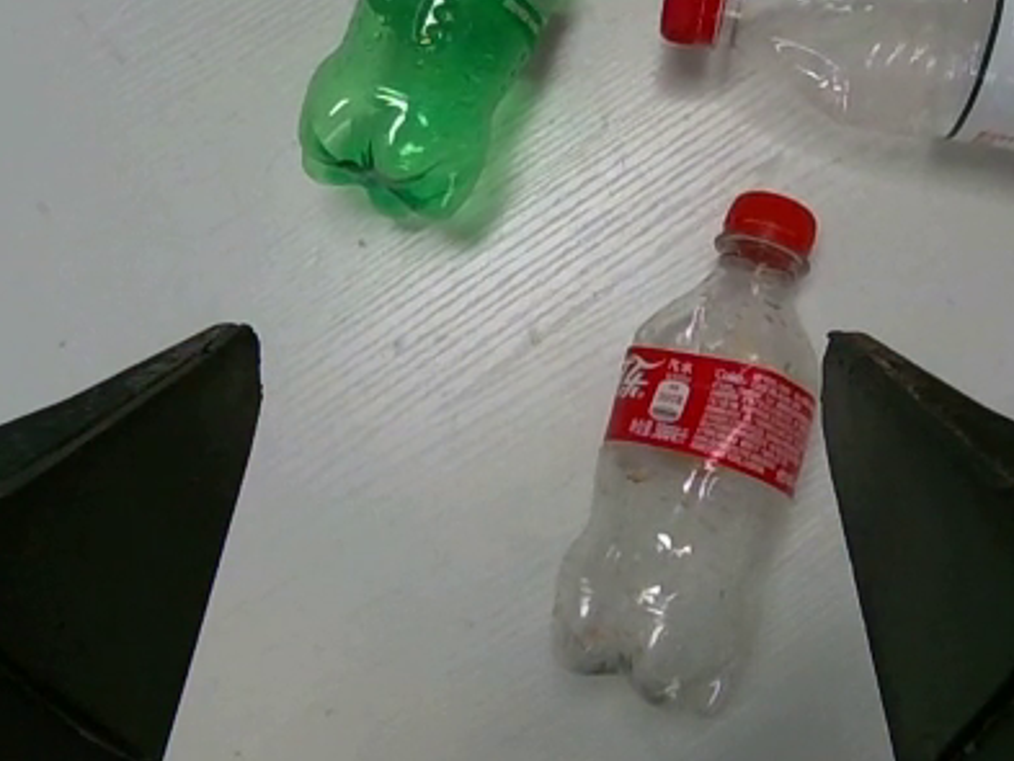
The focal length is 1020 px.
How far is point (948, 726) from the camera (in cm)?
9.8
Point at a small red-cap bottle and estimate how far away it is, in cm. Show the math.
Position in the image: (700, 437)
Edges: (632, 680), (779, 196)
Apparent size = sqrt((779 - 632)^2 + (680 - 196)^2) = 506 px
Physical size: about 15.5 cm
Depth = focal length * physical size / apparent size = 1020 * 15.5 / 506 = 31.2 cm
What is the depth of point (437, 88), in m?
0.319
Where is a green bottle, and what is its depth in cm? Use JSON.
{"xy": [442, 27], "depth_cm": 32.1}
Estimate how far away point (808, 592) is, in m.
0.335
